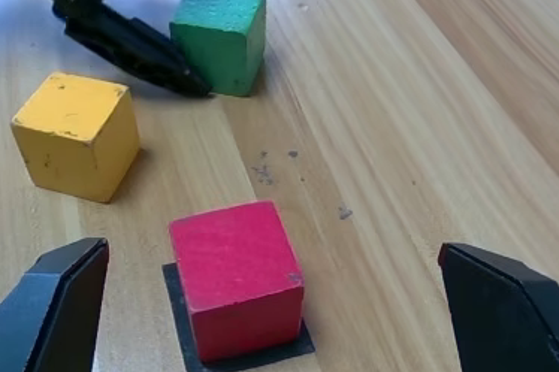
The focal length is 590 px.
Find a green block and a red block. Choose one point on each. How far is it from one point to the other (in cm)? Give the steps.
Green block: at (218, 27), depth ≈ 28.1 cm
Red block: at (241, 277), depth ≈ 19.7 cm
Offset in the image plane ≈ 11.3 cm
Depth offset = 28.1 − 19.7 = 8.4 cm
Straight-line distance = √(offset in the image plane² + depth offset²) = √(11.3² + 8.4²) = 14.1 cm
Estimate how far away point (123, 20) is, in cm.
28.6
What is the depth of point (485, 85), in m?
0.309
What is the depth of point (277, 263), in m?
0.200
